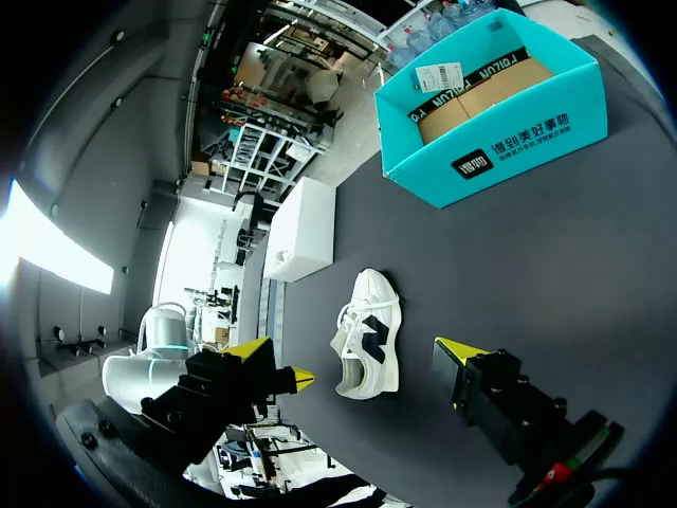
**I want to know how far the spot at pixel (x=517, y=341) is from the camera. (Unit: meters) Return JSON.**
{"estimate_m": 0.249}

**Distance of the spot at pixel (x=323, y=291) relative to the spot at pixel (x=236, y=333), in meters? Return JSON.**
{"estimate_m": 3.703}

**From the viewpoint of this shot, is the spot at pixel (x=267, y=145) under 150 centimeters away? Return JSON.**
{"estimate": false}

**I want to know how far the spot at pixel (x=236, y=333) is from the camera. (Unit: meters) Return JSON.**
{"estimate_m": 3.547}

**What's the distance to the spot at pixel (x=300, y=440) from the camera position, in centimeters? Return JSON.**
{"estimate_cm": 161.0}

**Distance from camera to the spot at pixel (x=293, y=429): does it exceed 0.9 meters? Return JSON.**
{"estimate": true}

